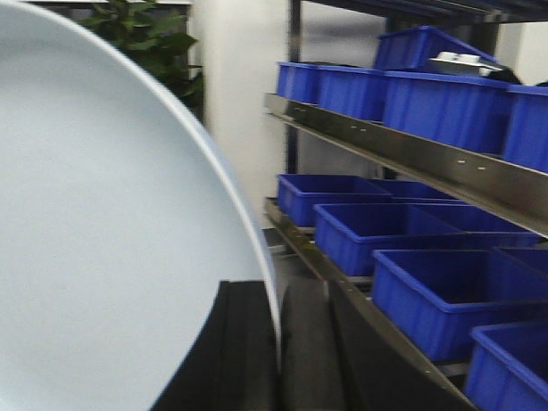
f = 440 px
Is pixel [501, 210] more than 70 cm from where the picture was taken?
yes
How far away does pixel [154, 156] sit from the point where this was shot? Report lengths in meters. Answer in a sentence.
From the viewpoint of this photo, pixel [154, 156] is 0.145 m away.
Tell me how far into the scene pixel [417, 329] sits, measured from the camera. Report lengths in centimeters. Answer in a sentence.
The estimated depth of pixel [417, 329] from the camera is 125.3 cm.
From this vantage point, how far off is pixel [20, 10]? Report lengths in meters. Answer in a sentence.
Pixel [20, 10] lies at roughly 0.134 m from the camera.
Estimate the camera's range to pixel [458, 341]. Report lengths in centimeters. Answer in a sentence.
In this image, the depth of pixel [458, 341] is roughly 122.1 cm.
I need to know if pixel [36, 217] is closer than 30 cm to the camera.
yes
